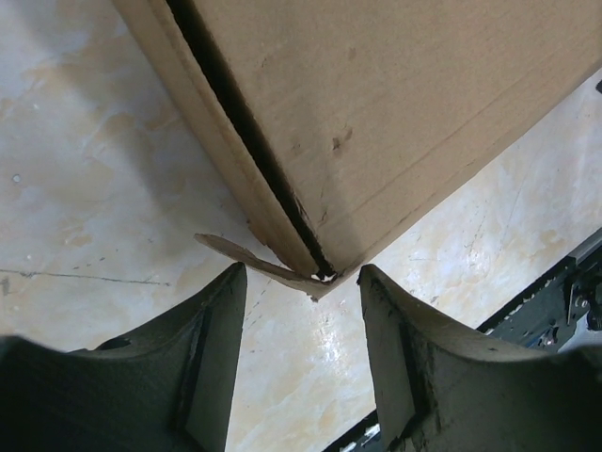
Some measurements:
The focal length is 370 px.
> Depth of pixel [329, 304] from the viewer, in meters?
0.218 meters or so.
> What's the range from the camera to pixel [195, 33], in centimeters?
8.3 centimeters, roughly.
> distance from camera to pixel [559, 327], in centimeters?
I'd say 39.6 centimeters.
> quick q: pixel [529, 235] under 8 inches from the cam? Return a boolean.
False
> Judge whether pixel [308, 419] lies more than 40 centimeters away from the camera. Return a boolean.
False
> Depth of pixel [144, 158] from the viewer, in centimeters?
14.2 centimeters, roughly.
